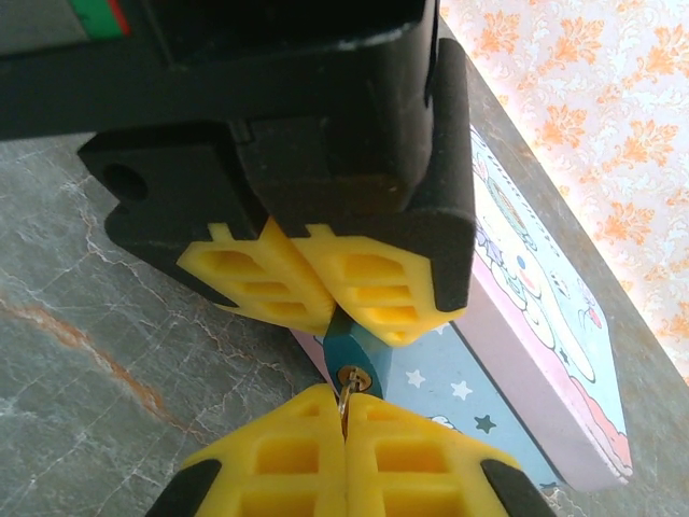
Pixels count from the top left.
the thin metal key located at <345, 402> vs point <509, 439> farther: point <509, 439>
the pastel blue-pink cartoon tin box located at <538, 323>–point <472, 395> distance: 3cm
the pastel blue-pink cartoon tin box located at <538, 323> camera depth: 14cm
